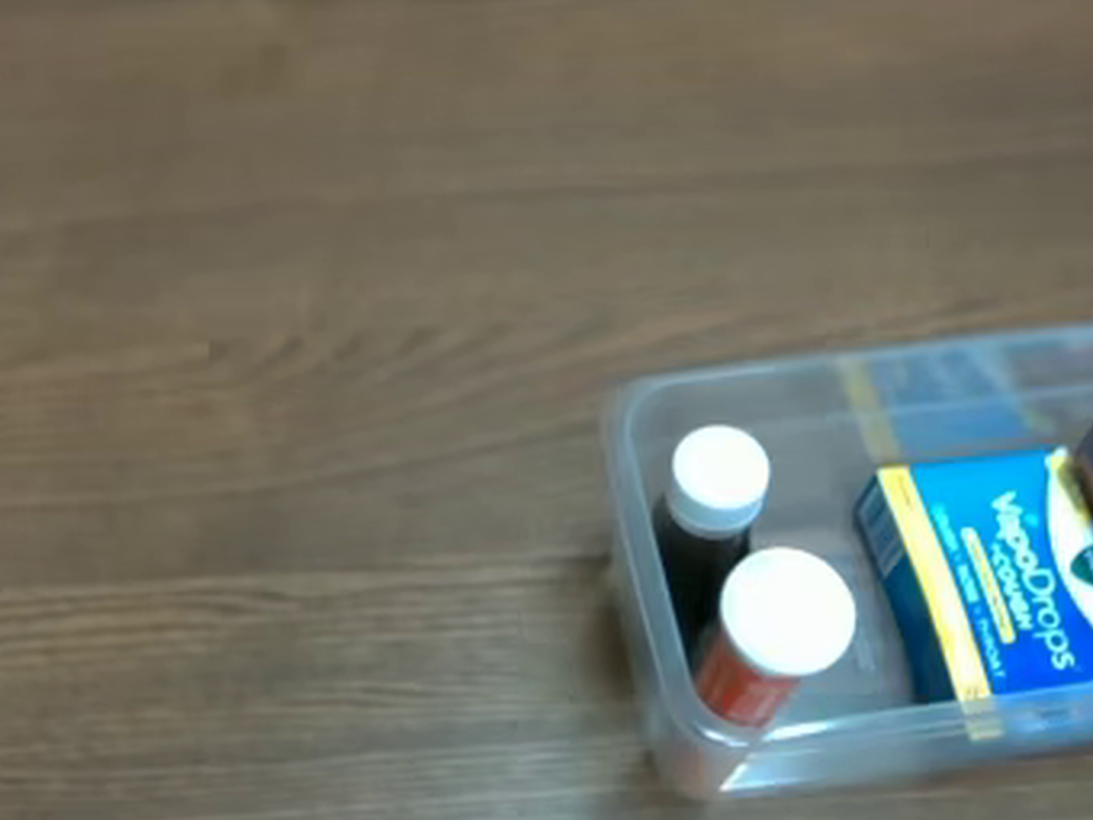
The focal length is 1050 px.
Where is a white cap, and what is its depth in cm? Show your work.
Pixel: (785, 602)
Opposite edges: (721, 612), (853, 612)
Span in pixels = 853 - 721 = 132 px
True span ≈ 3.4 cm
Depth = focal length × true span / span in pixels = 1050 × 3.4 / 132 = 27.0 cm
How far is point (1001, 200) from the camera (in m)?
0.538
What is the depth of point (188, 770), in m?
0.385
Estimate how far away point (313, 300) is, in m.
0.491
